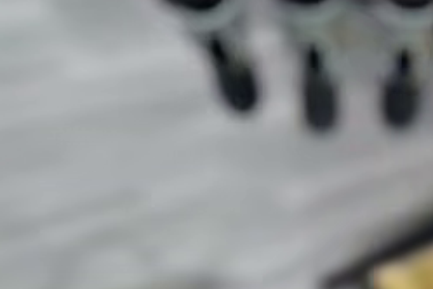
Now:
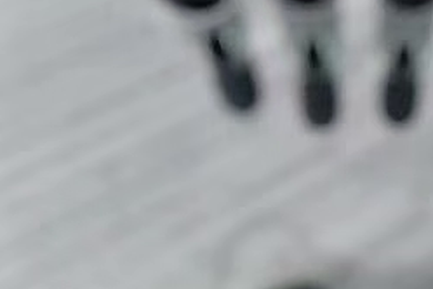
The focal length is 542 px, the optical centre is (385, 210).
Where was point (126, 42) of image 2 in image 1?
out of view
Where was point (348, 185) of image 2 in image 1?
[131, 242]
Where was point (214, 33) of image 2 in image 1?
on the gripper
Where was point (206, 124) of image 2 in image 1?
out of view
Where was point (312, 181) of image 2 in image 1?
[90, 232]
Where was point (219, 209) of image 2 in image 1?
out of view
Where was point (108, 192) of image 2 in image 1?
out of view
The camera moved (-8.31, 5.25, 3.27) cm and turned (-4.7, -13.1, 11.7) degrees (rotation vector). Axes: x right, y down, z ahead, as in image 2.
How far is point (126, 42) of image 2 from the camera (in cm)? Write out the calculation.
Same point in image 1: out of view, so can't triangulate
Estimated depth ≈ 60.0 cm
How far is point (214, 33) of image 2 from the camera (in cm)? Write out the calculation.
Same point in image 1: it moves with the camera, so can't triangulate
Estimated depth ≈ 13.5 cm
